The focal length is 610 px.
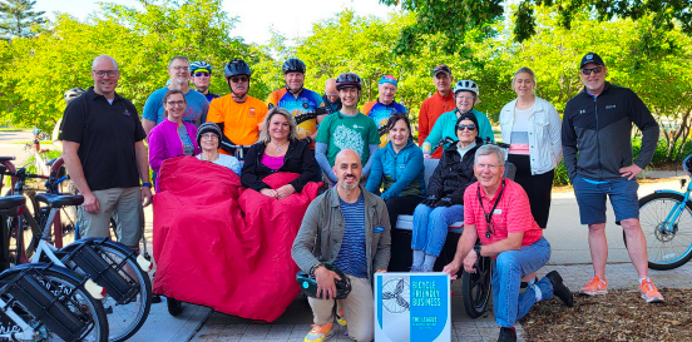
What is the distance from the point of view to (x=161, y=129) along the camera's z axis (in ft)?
18.0

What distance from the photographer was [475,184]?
4.48 m

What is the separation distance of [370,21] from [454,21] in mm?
9019

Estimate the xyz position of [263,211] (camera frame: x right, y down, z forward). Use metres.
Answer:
(-0.63, 0.31, 4.65)

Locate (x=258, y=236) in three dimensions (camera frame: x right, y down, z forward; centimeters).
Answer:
(-66, 49, 460)

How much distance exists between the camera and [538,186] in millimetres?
5478

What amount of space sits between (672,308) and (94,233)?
14.9 feet

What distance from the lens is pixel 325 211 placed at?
443 cm

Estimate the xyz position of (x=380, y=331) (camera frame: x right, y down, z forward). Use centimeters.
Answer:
(24, 111, 423)

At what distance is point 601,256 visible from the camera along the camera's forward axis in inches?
206

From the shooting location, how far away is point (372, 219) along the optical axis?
14.7ft

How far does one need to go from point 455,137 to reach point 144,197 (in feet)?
9.42

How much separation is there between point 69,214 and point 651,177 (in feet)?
41.6

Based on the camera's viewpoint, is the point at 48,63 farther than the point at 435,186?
Yes

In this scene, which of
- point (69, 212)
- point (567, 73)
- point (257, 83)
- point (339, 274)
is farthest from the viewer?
point (257, 83)

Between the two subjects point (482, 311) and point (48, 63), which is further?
point (48, 63)

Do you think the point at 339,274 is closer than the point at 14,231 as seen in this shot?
Yes

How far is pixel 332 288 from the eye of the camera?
408cm

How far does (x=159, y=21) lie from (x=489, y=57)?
7599 mm

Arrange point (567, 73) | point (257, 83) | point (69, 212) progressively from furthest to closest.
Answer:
point (257, 83), point (567, 73), point (69, 212)

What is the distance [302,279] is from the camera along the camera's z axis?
4.15 m

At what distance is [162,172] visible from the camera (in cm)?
503

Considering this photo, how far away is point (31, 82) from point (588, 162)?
13.9 m
